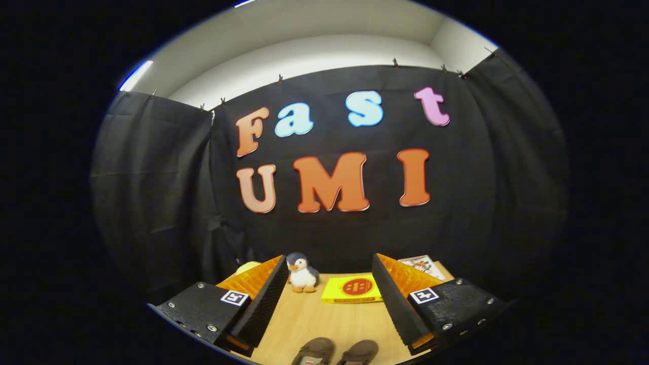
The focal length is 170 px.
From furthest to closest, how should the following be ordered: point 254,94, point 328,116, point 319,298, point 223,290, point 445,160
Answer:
1. point 254,94
2. point 328,116
3. point 445,160
4. point 319,298
5. point 223,290

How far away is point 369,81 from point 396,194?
74.5 cm

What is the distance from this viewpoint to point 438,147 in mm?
679

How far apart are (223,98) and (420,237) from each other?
197.0cm

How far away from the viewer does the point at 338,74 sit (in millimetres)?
793

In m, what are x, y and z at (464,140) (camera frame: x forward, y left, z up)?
(0.632, -0.715, 0.300)

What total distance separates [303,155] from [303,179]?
0.480 ft

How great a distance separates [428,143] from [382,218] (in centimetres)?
48.7

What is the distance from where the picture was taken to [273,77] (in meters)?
0.975

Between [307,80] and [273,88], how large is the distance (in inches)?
10.40

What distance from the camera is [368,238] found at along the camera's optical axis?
2.578 feet

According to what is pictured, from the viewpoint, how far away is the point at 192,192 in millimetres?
868

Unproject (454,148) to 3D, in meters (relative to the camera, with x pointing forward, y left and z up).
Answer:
(0.655, -0.637, 0.242)

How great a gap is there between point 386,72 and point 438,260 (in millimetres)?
1286

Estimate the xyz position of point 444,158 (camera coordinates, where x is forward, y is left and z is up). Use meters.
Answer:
(0.674, -0.574, 0.177)

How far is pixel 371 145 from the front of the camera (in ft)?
2.508

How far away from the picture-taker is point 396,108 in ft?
2.362

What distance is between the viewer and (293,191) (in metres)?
0.881

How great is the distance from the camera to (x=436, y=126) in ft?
2.204

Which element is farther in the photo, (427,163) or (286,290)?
(427,163)

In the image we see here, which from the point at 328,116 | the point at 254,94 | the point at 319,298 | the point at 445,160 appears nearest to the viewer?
the point at 319,298

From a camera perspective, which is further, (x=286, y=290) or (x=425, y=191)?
(x=425, y=191)

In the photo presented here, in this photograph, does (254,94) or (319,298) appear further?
(254,94)
